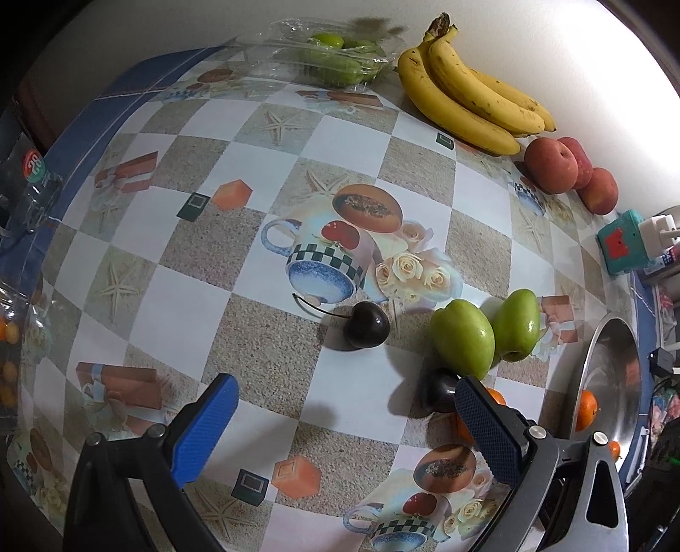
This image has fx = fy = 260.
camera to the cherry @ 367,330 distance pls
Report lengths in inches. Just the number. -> 5.8
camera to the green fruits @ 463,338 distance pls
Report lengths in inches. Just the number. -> 5.3
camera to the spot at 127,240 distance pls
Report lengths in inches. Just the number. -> 6.0
